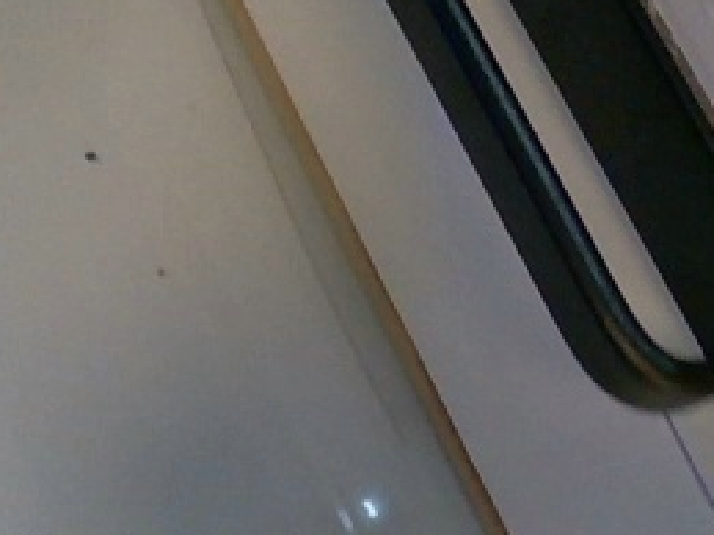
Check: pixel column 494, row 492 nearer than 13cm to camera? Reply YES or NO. NO
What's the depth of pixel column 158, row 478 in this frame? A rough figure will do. 32cm
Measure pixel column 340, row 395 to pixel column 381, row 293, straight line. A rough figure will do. 3cm
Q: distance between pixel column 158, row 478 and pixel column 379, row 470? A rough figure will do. 7cm
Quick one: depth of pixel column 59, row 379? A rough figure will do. 32cm
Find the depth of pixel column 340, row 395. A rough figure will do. 34cm
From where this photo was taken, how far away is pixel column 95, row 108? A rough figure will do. 35cm
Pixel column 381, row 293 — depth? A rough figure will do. 35cm
